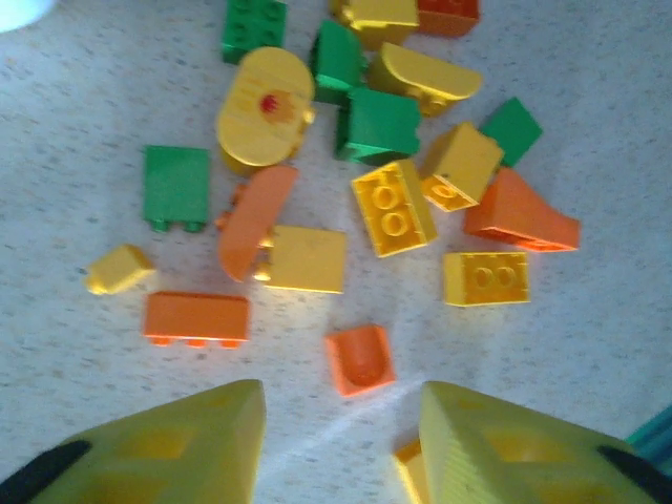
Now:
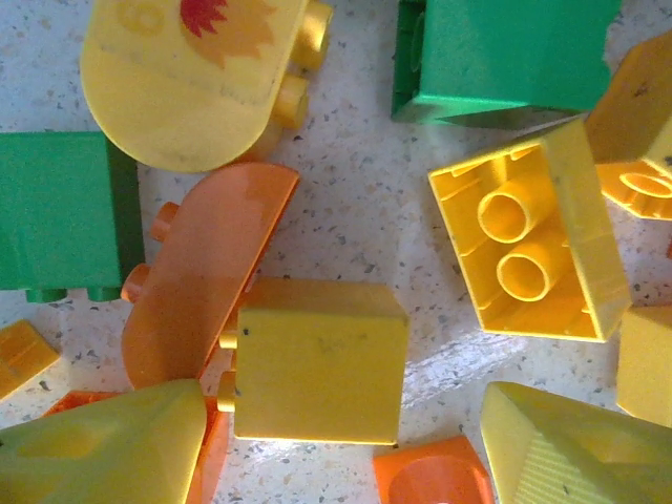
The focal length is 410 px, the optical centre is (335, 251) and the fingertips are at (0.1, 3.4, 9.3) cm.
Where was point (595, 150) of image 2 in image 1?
[421, 176]
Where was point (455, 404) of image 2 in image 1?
[366, 305]
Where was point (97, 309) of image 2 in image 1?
[179, 243]
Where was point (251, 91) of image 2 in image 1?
[284, 135]
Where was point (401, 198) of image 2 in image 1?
[338, 195]
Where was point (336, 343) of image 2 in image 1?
[315, 242]
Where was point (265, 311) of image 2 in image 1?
[285, 226]
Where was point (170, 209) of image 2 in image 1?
[241, 185]
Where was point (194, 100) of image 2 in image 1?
[261, 136]
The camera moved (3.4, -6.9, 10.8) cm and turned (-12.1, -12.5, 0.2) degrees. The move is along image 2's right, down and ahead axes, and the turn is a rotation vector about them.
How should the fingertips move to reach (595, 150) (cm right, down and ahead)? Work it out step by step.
Same point in image 1: (421, 176)
Lens distortion: small
With the camera's turn undone = (421, 176) rotated by (12.1, 12.5, -0.2) degrees = (530, 71)
Disparity in y = 71 − 150 = -79 px
Pixels from centre = 71 − 251 = -180 px
Depth = (focal length × move down − pixels from centre × move ahead) ÷ disparity = (410 × (-6.9) − (-180) × 10.8) ÷ (-79) = (-2829 − (-1944)) ÷ (-79) = -885 ÷ (-79) = 11.2 cm
Right of the camera = (x − centre x) × depth ÷ focal length = (595 − 335) × 11.2 ÷ 410 = 7.1 cm
Down from the camera = (y − centre y) × depth ÷ focal length = (150 − 251) × 11.2 ÷ 410 = -2.8 cm
From the fingertips = (right, down, depth) − fingertips = (7.1, -2.8, 11.2) − (0.1, 3.4, 9.3) = (7.0, -6.2, 1.9) cm
If I closed now, would that point be between the fingertips? no
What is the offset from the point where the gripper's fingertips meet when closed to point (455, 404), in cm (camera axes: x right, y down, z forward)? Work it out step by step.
Same point in image 1: (366, 305)
Lens distortion: small
With the camera's turn undone = (366, 305) rotated by (12.1, 12.5, -0.2) degrees = (459, 218)
Disparity in y = 218 − 404 = -186 px
Pixels from centre = 218 − 251 = -33 px
Depth = (focal length × move down − pixels from centre × move ahead) ÷ disparity = (410 × (-6.9) − (-33) × 10.8) ÷ (-186) = (-2829 − (-356.4)) ÷ (-186) = -2472.6 ÷ (-186) = 13.3 cm
Right of the camera = (x − centre x) × depth ÷ focal length = (455 − 335) × 13.3 ÷ 410 = 3.9 cm
Down from the camera = (y − centre y) × depth ÷ focal length = (404 − 251) × 13.3 ÷ 410 = 5.0 cm
From the fingertips = (right, down, depth) − fingertips = (3.9, 5.0, 13.3) − (0.1, 3.4, 9.3) = (3.8, 1.6, 4.0) cm
If I closed now, would that point be between the fingertips? no
